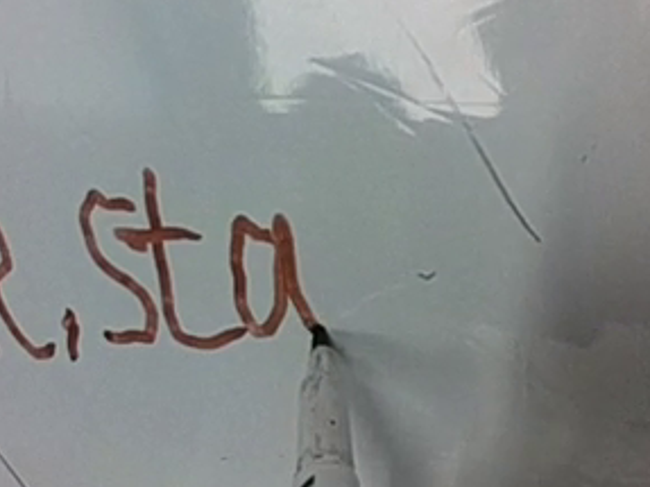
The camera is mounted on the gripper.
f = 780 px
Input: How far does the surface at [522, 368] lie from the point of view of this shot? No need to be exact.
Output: about 13 centimetres
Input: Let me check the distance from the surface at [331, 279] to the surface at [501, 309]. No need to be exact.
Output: about 3 centimetres
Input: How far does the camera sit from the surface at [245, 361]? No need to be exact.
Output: about 15 centimetres
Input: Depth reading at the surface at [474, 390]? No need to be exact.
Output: about 14 centimetres
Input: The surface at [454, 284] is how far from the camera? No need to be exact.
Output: about 13 centimetres
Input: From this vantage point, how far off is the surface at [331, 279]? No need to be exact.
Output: about 14 centimetres
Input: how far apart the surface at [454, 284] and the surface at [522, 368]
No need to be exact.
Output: about 2 centimetres
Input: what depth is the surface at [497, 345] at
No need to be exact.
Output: about 13 centimetres
